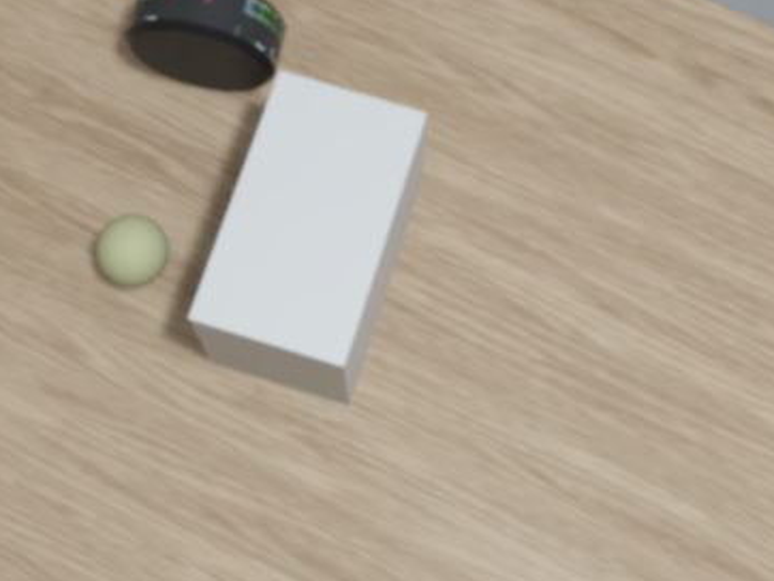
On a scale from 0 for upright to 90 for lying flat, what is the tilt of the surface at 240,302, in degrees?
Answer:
Approximately 90°.
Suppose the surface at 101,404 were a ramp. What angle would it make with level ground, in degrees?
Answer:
Approximately 0°.
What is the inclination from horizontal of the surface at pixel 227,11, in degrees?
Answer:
Approximately 23°.
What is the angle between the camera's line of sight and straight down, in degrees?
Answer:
Approximately 15°.
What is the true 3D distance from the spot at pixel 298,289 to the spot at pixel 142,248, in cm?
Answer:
Approximately 11.5 cm.
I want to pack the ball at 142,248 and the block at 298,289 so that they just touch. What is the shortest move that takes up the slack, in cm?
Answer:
Approximately 3.9 cm.
